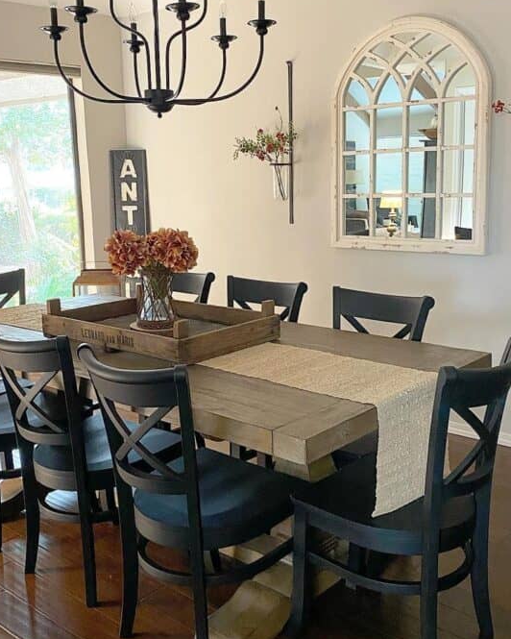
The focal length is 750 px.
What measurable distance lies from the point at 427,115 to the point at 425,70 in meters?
0.23

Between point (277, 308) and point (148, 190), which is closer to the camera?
point (277, 308)

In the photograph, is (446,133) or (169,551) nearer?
(169,551)

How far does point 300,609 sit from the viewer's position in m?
2.31

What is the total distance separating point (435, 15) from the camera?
379cm

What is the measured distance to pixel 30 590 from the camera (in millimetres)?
2613

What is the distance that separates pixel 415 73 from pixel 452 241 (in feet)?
2.94

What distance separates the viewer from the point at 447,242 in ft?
12.8

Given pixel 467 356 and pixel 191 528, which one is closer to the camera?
pixel 191 528

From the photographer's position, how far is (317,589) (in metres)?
2.52

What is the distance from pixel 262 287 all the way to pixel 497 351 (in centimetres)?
131

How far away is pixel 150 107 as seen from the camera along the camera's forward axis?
275 cm

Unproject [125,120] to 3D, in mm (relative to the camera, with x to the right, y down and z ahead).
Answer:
(-964, -1472, 5536)

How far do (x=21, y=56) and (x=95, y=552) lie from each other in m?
3.33

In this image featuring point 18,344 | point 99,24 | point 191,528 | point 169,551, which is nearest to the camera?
point 191,528

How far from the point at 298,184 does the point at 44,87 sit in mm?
2015

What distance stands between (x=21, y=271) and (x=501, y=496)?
2.71 metres

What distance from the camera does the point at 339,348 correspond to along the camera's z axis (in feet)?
9.00

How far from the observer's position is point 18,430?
2.61 meters

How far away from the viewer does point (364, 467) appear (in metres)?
2.41

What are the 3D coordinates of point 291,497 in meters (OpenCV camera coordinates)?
(0.11, 0.54, 2.25)

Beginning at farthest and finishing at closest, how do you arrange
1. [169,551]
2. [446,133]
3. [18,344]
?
1. [446,133]
2. [169,551]
3. [18,344]

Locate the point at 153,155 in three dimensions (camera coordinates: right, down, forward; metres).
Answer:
(-0.74, -1.18, 5.38)
